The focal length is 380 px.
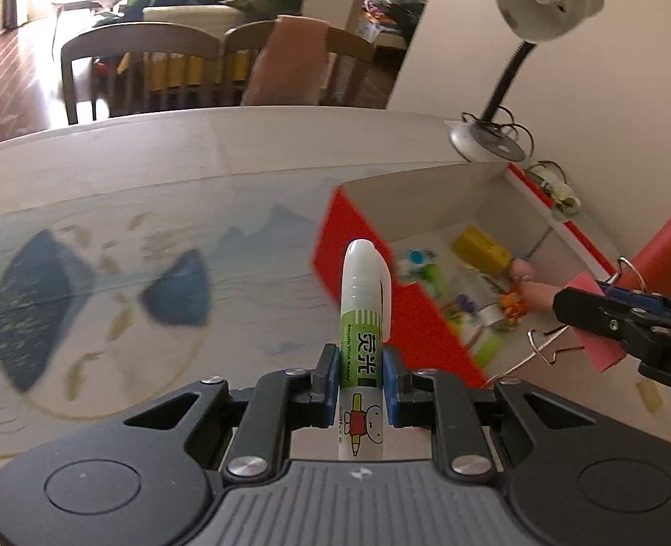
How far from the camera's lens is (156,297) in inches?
12.97

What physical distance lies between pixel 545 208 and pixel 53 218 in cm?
58.8

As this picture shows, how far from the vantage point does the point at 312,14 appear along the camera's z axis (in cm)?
171.5

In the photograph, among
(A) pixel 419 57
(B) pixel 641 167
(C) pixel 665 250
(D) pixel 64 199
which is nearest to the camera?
(D) pixel 64 199

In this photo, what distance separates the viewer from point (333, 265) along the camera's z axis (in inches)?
14.12

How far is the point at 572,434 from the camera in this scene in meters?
0.061

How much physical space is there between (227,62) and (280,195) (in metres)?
0.621

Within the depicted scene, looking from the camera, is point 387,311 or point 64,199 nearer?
point 387,311

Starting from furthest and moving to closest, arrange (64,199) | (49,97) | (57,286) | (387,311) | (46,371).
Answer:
(49,97)
(64,199)
(57,286)
(46,371)
(387,311)

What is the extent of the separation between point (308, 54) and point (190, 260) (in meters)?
0.821

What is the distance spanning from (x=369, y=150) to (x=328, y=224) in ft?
0.910

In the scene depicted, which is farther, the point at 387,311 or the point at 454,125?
the point at 454,125

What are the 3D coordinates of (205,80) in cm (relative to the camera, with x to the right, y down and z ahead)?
(-33.0, -47.4, 82.8)

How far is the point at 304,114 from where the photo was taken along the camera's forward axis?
1.960ft

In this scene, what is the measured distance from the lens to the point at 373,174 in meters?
0.537

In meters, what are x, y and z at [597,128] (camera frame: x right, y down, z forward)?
(0.557, -0.308, 0.634)

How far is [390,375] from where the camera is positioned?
4.42 inches

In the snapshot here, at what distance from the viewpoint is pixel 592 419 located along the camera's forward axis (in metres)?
0.065

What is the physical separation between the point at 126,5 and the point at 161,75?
25.25 inches

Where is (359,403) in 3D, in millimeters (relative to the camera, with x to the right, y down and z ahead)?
(8, 47, 132)

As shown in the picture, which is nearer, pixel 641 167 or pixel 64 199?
pixel 64 199

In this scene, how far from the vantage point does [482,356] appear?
32.9 cm

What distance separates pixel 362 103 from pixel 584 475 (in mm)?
2607
